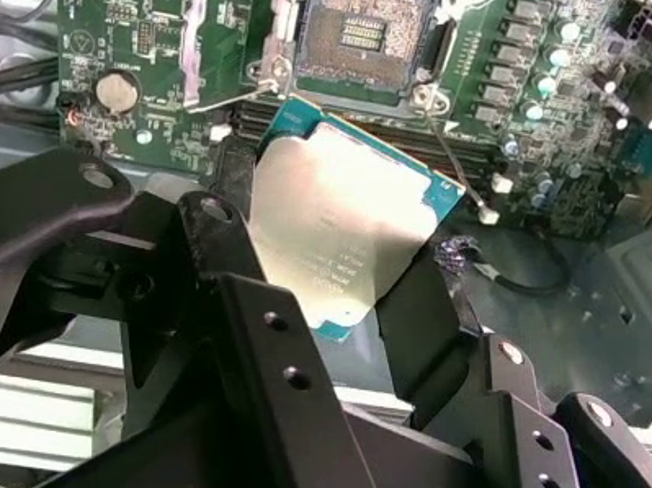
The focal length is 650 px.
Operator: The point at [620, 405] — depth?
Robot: 27.1 cm.
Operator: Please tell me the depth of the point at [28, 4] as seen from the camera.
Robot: The point at [28, 4] sits about 30.8 cm away.
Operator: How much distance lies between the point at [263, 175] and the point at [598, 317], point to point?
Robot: Roughly 23.1 cm.
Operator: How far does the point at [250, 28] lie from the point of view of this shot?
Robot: That's 30.5 cm.
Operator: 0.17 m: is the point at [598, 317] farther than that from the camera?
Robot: Yes.
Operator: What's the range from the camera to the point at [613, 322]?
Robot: 30.4 cm, roughly.
